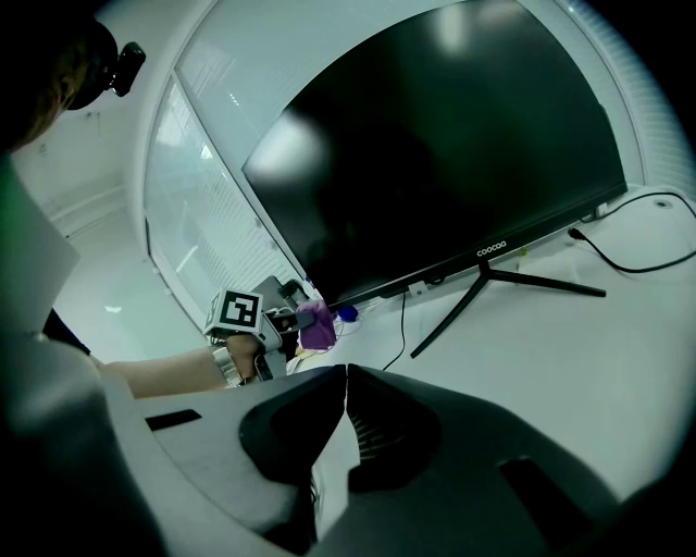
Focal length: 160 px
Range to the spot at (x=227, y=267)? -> Roughly 26.6 inches.
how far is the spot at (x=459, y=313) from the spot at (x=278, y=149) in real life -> About 16.5 inches apart.
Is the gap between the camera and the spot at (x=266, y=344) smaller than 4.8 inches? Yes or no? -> no
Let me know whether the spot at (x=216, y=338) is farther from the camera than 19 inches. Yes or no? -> no
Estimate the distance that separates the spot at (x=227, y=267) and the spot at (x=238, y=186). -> Close to 15.5 inches.
